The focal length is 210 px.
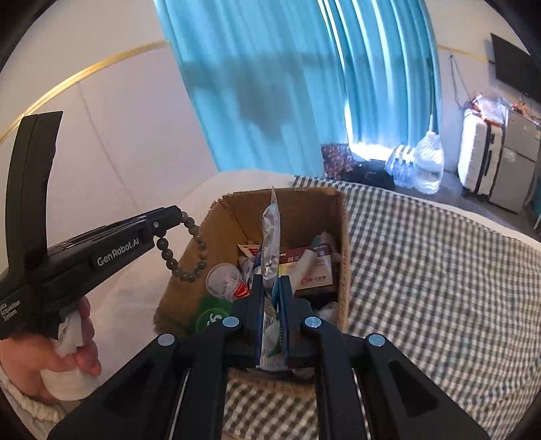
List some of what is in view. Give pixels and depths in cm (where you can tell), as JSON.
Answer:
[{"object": "checked cloth", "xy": [440, 270], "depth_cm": 28.2}, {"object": "clear cup", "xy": [221, 280]}, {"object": "bracelet", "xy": [182, 251]}, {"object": "silver foil packet", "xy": [270, 237]}, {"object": "red box", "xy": [310, 267], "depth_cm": 29.3}]

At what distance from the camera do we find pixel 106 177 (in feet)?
1.435

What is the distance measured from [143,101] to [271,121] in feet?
2.067

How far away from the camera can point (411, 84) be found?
1158mm

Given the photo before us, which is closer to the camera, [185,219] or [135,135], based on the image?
[185,219]

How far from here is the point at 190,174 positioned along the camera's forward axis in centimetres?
67.2

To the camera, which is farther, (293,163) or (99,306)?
(293,163)

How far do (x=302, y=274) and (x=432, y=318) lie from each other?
0.238 m

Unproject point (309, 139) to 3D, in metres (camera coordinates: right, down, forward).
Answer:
(0.249, -0.565, 1.251)

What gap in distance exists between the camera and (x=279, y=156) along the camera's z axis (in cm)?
104.6

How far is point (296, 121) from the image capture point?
1.135m

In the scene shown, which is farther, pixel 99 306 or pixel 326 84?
pixel 326 84

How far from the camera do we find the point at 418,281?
292mm

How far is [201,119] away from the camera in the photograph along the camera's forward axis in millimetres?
744

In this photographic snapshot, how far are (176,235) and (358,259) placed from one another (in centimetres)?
48.4

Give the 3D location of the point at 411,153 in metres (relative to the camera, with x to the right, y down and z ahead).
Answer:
(1.114, -0.580, 1.304)

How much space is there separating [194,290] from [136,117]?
52.0 cm

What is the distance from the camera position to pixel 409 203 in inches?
14.87
